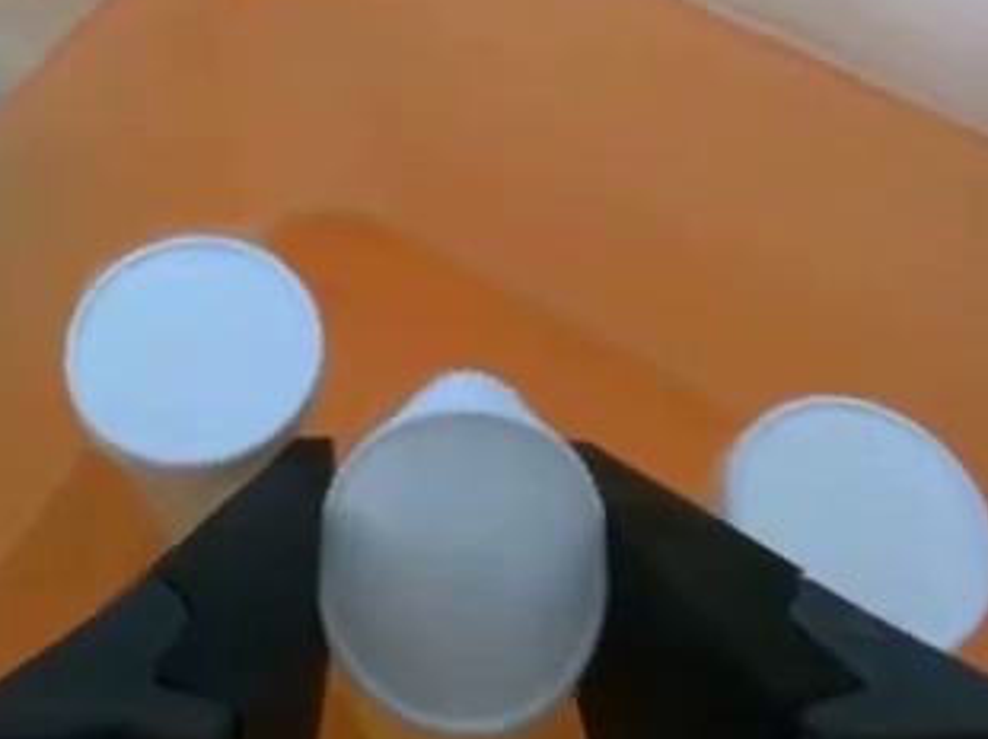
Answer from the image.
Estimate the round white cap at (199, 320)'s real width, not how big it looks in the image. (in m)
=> Around 0.026 metres, I'd say.
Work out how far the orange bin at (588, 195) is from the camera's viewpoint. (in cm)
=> Around 16.2 centimetres.
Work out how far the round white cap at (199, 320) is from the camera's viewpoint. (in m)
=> That's 0.104 metres.
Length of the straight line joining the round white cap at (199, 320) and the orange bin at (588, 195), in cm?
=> Around 8.1 centimetres.
